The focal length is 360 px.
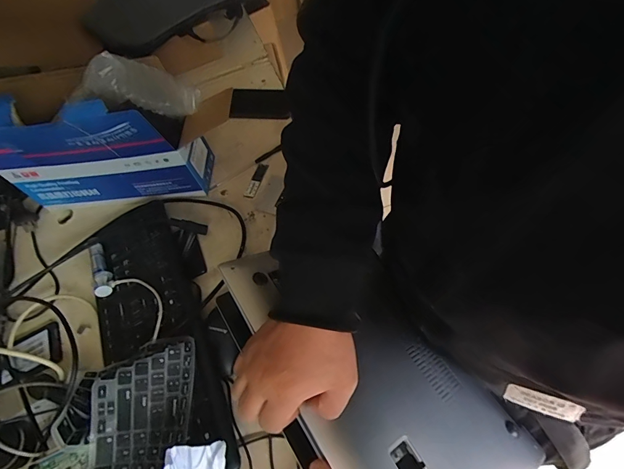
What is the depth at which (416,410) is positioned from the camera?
0.370 m

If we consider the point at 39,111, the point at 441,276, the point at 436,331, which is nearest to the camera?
the point at 441,276

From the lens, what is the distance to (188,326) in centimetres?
47.0

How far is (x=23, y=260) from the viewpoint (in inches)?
22.69

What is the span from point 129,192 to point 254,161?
0.729 ft

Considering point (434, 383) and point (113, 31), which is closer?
point (434, 383)

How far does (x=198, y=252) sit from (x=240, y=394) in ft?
1.021

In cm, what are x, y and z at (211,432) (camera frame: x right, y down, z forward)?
(-11.1, 21.8, 39.3)

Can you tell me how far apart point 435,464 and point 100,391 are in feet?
1.200

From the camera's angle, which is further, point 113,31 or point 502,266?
point 113,31

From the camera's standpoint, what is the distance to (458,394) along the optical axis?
1.303ft

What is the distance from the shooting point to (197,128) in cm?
52.8

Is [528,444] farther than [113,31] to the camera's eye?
No

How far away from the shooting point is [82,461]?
396 mm

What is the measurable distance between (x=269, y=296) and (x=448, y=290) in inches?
7.88

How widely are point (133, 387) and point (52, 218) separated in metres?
0.395

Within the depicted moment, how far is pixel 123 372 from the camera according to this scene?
0.413 metres

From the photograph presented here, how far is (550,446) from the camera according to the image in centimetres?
40.1

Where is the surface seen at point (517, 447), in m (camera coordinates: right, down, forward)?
(0.220, 0.228, 0.381)

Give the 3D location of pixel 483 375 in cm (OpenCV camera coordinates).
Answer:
(15.2, 12.5, 31.7)

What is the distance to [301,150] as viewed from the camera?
0.312 meters

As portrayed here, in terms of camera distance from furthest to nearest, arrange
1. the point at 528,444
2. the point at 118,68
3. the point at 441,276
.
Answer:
1. the point at 118,68
2. the point at 528,444
3. the point at 441,276

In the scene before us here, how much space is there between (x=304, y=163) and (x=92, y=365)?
0.430m
